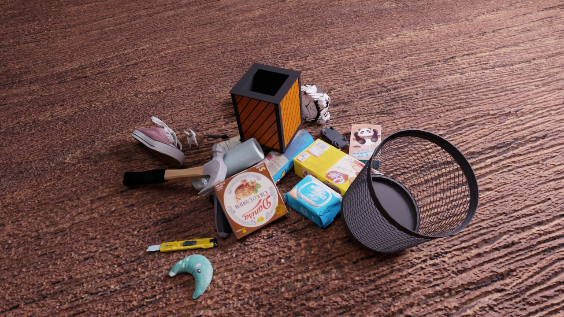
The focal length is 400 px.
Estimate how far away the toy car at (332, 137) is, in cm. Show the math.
Opposite edges: (322, 128), (345, 146)
Physical span parallel to the image plane ≈ 8.6 cm
Apparent span = √((345 − 322)² + (146 − 128)²) = 29 px
Depth = focal length × physical span / apparent span = 400 × 8.6 / 29 = 118.6 cm
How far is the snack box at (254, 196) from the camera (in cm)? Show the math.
Opposite edges: (214, 208), (273, 179)
Physical span parallel to the image plane ≈ 16.1 cm
Apparent span = √((273 − 214)² + (208 − 179)²) = 66 px
Depth = focal length × physical span / apparent span = 400 × 16.1 / 66 = 97.6 cm
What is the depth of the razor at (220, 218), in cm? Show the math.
Opposite edges: (213, 193), (225, 237)
Physical span parallel to the image plane ≈ 11.9 cm
Apparent span = √((225 − 213)² + (237 − 193)²) = 46 px
Depth = focal length × physical span / apparent span = 400 × 11.9 / 46 = 103.5 cm
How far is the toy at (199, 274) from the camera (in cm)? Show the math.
Opposite edges: (178, 261), (206, 289)
Physical span parallel to the image plane ≈ 9.1 cm
Apparent span = √((206 − 178)² + (289 − 261)²) = 40 px
Depth = focal length × physical span / apparent span = 400 × 9.1 / 40 = 91.0 cm
